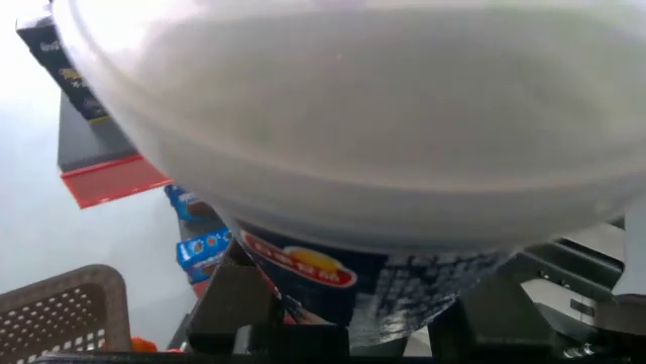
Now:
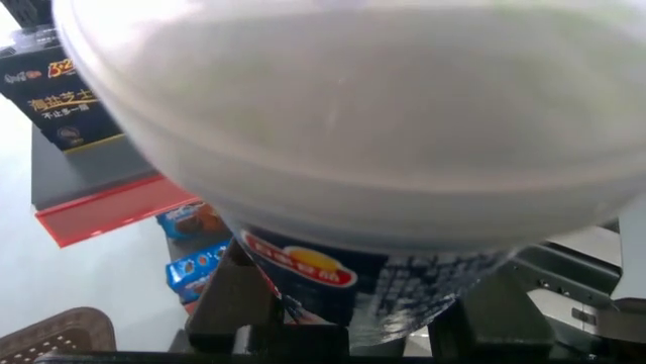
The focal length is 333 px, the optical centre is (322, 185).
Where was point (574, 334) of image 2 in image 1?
[571, 324]
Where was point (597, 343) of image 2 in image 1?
[594, 334]
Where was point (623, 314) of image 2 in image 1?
[621, 306]
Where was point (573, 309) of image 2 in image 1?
[572, 300]
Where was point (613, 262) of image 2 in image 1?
[615, 257]
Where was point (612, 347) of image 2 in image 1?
[609, 338]
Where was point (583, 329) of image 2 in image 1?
[581, 319]
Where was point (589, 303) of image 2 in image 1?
[589, 296]
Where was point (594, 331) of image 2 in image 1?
[591, 322]
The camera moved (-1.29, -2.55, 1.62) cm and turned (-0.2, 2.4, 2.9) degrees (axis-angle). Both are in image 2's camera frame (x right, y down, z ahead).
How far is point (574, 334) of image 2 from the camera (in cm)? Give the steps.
In image 1: (571, 324)
Lens distortion: small
Corrected for the turn = (571, 324) rotated by (0.2, -2.4, -2.9) degrees = (556, 306)
Parallax in y = 306 − 334 = -28 px
Pixels from centre = 306 − 185 = 121 px
Depth = (focal length × move down − pixels from centre × move ahead) / parallax = (333 × (-2.55) − 121 × 1.62) / (-28) = (-849.15 − 196.02) / (-28) = -1045.17 / (-28) = 37.3 cm
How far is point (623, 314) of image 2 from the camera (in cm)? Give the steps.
In image 1: (621, 306)
Lens distortion: small
Corrected for the turn = (621, 306) rotated by (0.2, -2.4, -2.9) degrees = (602, 286)
Parallax in y = 286 − 314 = -28 px
Pixels from centre = 286 − 185 = 101 px
Depth = (focal length × move down − pixels from centre × move ahead) / parallax = (333 × (-2.55) − 101 × 1.62) / (-28) = (-849.15 − 163.62) / (-28) = -1012.77 / (-28) = 36.2 cm
